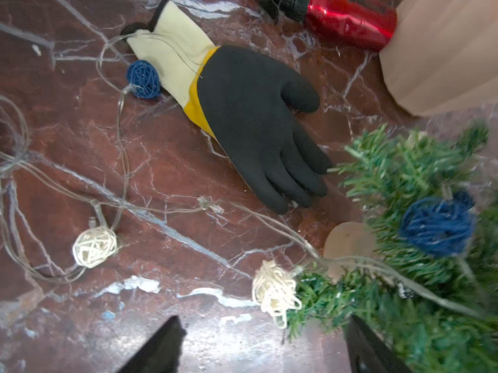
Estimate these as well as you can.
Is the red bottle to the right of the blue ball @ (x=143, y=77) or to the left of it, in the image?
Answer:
right
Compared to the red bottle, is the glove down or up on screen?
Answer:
down
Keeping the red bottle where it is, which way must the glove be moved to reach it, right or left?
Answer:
right
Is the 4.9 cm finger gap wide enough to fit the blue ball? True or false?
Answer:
true
